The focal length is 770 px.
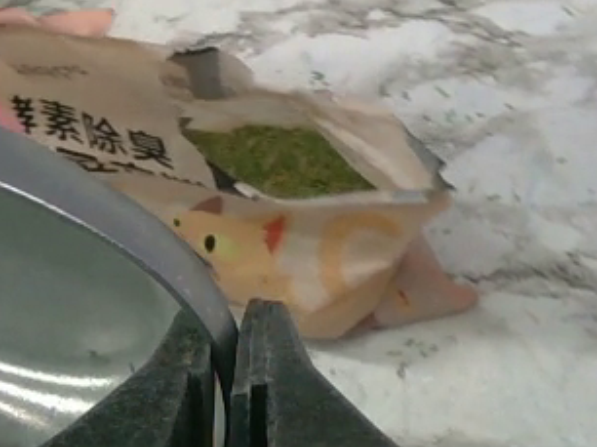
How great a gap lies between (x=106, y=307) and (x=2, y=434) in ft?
0.112

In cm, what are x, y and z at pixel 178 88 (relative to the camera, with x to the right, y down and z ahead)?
(-5.0, -5.6, 31.9)

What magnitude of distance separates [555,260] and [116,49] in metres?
0.293

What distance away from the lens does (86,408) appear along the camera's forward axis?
0.155m

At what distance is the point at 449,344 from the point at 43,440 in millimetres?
352

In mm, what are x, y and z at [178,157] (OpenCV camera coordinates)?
(-56, -31, 354)

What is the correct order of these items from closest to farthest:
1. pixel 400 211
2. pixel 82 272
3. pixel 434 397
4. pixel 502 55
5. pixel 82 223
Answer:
1. pixel 82 223
2. pixel 82 272
3. pixel 400 211
4. pixel 434 397
5. pixel 502 55

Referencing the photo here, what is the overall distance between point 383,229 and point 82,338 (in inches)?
8.93

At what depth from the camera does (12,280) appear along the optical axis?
155 millimetres

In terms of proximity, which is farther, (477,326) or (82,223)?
(477,326)

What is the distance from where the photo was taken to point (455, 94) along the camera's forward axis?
0.518 m

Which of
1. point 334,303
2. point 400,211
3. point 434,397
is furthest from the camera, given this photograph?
point 434,397

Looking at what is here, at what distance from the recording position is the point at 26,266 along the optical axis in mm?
153

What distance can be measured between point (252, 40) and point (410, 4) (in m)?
0.128

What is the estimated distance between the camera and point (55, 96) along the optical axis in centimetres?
36.2

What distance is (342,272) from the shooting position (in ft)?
1.282

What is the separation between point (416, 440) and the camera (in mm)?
455

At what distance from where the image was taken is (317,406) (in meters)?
0.090

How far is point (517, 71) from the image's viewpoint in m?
0.505

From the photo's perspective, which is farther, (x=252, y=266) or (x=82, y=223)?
(x=252, y=266)

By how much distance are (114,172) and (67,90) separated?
2.41 inches

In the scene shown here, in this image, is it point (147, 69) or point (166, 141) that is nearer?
point (147, 69)

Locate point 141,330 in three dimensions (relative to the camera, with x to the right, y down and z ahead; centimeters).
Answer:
(-3.1, 2.1, 15.1)
